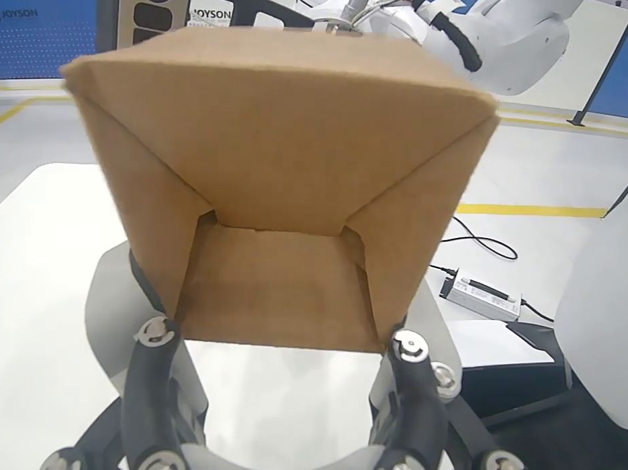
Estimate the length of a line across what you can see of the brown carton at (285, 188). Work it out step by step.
Physical span ~ 8.3 cm
Endpoints: (106, 176), (459, 200)
Span in the image = sqrt((459 - 106)**2 + (200 - 176)**2) = 354 px
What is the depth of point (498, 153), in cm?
233.3
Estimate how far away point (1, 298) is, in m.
0.367
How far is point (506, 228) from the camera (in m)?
1.649
